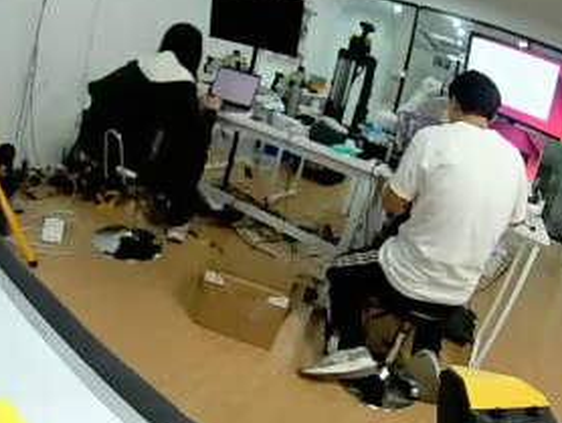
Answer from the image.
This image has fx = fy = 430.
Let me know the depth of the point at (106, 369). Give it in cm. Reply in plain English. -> The z-distance from the camera to the point at (106, 369) is 36.7cm.
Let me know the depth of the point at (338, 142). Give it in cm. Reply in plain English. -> The z-distance from the camera to the point at (338, 142) is 195.9cm.
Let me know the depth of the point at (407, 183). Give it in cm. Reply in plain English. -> The z-distance from the camera to the point at (407, 183) is 133.9cm.
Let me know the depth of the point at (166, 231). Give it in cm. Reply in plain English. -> The z-distance from the camera to the point at (166, 231) is 232.1cm.
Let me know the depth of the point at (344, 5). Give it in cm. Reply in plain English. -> The z-distance from the camera to the point at (344, 5) is 547.2cm.
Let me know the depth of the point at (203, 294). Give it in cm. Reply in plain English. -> The z-distance from the camera to the point at (203, 294) is 162.6cm.
